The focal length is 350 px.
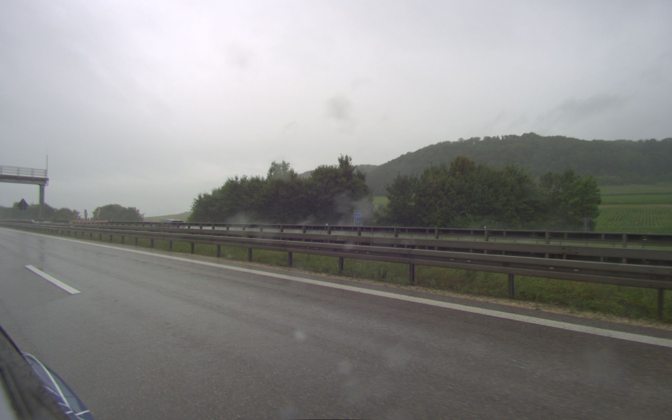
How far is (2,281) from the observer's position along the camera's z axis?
8199 millimetres

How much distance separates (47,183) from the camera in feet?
138

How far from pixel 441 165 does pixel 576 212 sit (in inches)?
756

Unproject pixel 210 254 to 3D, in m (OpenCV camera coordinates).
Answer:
(-4.67, 1.75, 13.60)

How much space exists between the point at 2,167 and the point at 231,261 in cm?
4403

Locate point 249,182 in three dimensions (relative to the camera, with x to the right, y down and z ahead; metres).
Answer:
(-15.64, -4.91, 67.23)

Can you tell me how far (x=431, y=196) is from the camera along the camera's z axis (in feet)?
174

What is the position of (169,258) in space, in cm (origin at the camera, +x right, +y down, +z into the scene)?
(-569, 171, 1233)

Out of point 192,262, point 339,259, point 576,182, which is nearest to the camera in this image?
point 339,259

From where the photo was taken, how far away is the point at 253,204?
65008mm

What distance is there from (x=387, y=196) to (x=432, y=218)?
7160mm

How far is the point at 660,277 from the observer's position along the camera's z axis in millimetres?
4793

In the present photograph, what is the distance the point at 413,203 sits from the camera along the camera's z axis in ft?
179

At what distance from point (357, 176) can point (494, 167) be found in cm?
2172

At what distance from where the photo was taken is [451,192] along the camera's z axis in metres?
51.1

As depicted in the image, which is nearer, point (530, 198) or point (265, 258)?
point (265, 258)

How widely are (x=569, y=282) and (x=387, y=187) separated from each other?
47199 millimetres

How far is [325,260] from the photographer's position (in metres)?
10.2

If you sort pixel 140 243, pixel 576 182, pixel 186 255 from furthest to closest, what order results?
1. pixel 576 182
2. pixel 140 243
3. pixel 186 255

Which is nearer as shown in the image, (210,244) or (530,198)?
(210,244)

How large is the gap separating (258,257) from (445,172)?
48587 mm

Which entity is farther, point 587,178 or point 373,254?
point 587,178

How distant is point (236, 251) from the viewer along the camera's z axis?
13.2m
